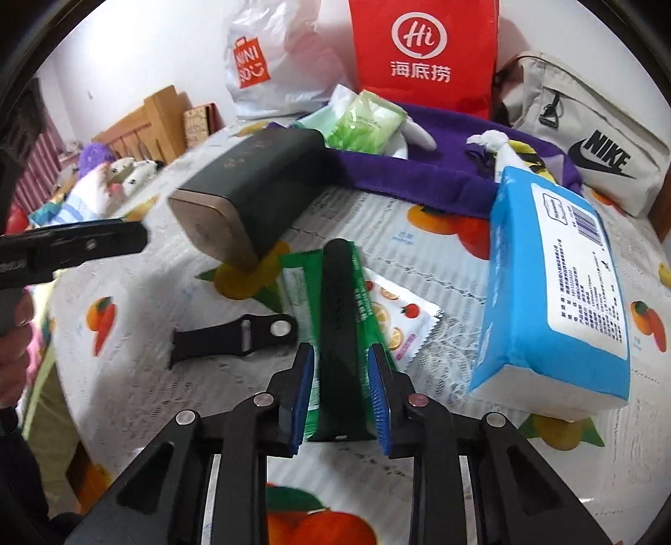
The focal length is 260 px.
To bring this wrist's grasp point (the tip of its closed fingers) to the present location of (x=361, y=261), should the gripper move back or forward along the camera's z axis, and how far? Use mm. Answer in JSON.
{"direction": "forward", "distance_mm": 53}

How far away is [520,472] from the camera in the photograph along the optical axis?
0.044 metres

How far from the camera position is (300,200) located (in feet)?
0.666

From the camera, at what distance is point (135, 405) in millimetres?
123

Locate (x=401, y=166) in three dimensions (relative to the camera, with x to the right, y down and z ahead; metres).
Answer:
(0.050, -0.098, 0.194)

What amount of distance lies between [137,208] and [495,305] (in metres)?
0.429

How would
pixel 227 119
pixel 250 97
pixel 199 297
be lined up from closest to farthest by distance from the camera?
pixel 199 297 → pixel 250 97 → pixel 227 119

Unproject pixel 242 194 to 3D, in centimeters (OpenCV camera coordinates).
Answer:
(-6.2, -5.7, 14.7)

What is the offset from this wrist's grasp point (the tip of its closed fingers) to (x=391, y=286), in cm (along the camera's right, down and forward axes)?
(3.1, -3.6, 3.6)

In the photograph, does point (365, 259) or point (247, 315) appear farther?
point (365, 259)

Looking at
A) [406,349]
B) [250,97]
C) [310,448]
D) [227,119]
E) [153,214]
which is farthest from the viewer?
[227,119]

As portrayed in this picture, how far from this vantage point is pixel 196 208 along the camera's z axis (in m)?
0.149

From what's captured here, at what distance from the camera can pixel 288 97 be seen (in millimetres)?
355

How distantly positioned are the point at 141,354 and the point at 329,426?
0.493 ft

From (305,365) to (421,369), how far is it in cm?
7.0

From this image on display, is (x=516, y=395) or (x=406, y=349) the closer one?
(x=516, y=395)

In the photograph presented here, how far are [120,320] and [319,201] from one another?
0.215 metres

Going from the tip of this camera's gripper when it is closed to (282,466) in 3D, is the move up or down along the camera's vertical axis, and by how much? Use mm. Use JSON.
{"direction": "down", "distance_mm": 57}

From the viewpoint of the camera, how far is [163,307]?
0.559 ft

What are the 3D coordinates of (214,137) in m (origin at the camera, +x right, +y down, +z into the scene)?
(-0.250, -0.290, 0.402)

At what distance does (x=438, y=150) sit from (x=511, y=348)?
273 millimetres

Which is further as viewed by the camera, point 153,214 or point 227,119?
point 227,119

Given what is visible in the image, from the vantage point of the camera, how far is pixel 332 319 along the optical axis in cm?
14.3

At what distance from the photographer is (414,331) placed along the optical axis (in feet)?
0.476

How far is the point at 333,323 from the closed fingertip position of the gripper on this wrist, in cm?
2.0

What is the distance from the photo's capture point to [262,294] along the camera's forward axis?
17.2 cm

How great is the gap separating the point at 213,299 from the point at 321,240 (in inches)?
3.70
